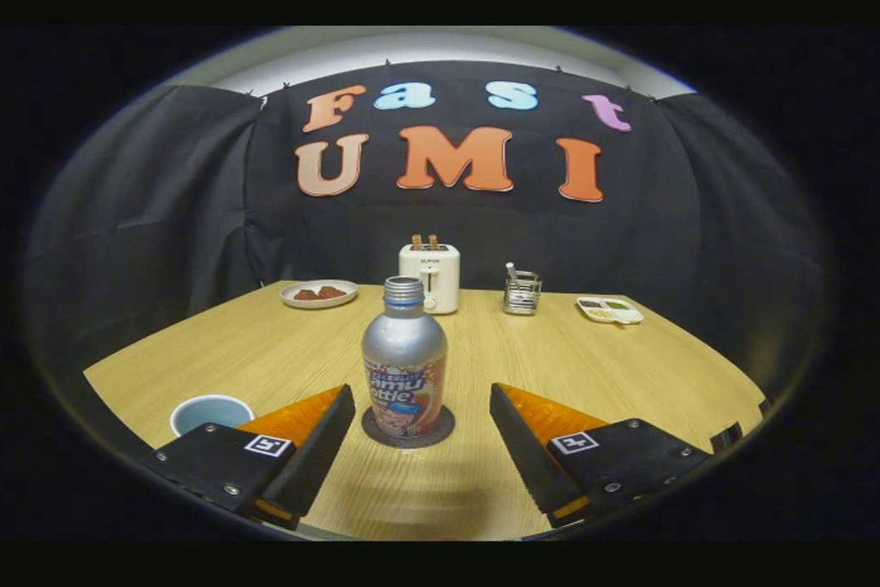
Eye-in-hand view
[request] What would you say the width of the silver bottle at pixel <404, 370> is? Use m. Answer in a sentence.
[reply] The real width of the silver bottle at pixel <404, 370> is roughly 0.06 m.
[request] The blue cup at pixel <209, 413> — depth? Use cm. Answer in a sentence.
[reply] The estimated depth of the blue cup at pixel <209, 413> from the camera is 16 cm.
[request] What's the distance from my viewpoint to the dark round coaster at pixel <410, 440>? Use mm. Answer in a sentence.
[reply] The dark round coaster at pixel <410, 440> has a depth from the camera of 238 mm.
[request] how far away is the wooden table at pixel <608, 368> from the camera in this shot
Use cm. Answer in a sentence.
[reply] The camera is separated from the wooden table at pixel <608, 368> by 34 cm.
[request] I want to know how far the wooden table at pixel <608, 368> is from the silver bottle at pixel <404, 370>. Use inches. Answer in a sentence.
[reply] The direct distance between the wooden table at pixel <608, 368> and the silver bottle at pixel <404, 370> works out to 14 in.
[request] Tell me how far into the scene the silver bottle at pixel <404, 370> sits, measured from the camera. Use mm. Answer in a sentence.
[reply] Seen from the camera, the silver bottle at pixel <404, 370> lies at a depth of 193 mm.
